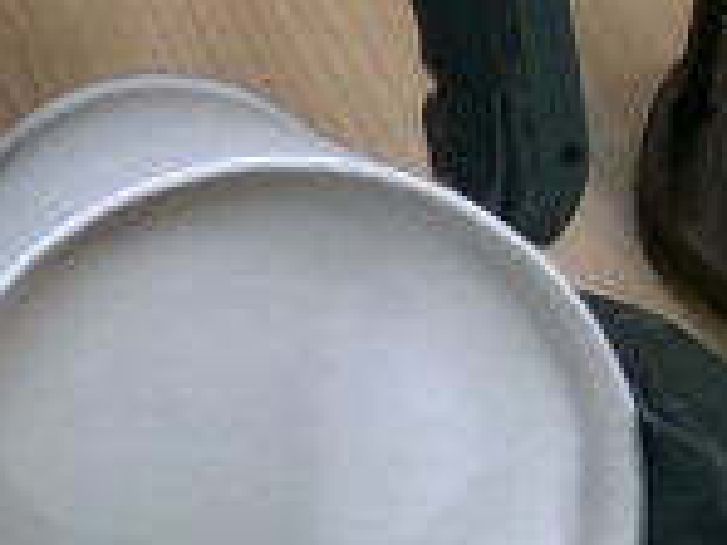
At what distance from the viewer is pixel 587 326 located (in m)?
0.08

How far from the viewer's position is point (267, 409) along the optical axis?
7.6 cm

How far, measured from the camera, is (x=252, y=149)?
0.243 feet

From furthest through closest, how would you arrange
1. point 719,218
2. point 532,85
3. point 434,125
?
point 719,218 → point 434,125 → point 532,85

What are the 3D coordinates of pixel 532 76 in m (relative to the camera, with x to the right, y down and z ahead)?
(0.021, -0.025, 0.146)

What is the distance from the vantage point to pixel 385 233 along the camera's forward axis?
0.08m

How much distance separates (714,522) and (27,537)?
0.154 ft

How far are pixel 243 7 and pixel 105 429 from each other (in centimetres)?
24.8

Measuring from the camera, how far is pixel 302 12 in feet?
0.99

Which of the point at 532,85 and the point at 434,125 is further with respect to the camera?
the point at 434,125

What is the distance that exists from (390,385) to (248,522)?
0.01 metres

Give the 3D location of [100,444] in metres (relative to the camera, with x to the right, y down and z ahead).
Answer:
(-0.018, 0.012, 0.073)

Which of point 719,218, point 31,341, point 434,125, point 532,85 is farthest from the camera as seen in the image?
point 719,218

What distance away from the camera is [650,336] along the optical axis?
0.316ft

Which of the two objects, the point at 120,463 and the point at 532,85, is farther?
the point at 532,85

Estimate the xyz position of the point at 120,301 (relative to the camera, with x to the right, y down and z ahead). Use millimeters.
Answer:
(-17, 2, 72)

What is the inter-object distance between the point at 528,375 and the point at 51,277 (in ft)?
0.11

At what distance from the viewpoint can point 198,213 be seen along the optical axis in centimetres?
7.2

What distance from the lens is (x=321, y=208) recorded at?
74 millimetres

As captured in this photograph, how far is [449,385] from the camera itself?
0.260ft

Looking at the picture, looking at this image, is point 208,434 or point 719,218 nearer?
point 208,434
